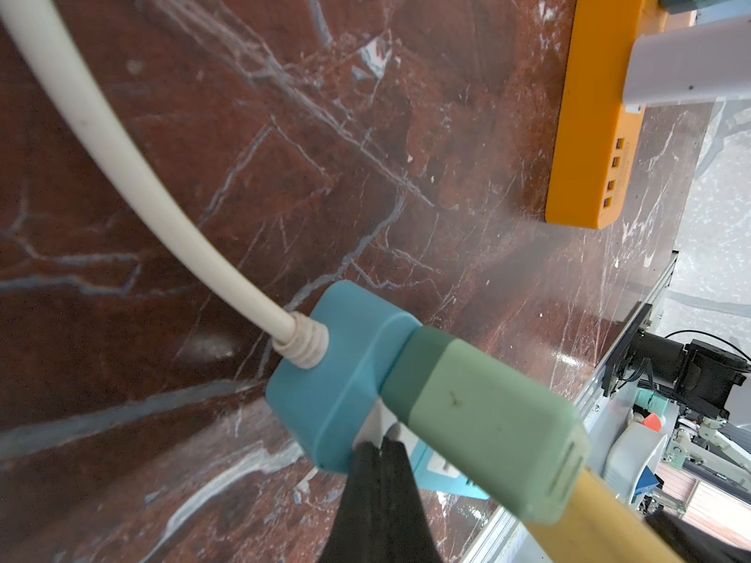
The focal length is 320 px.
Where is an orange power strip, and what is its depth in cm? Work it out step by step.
Pixel: (597, 139)
Opposite edges: (561, 105), (642, 117)
Size in pixels = √((642 − 561)² + (117 − 105)²) = 82 px
Actual size ≈ 4.9 cm
Depth = focal length × actual size / size in pixels = 320 × 4.9 / 82 = 19.1 cm
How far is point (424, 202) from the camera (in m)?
0.131
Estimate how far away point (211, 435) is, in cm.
9.6
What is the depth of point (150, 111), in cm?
6.8
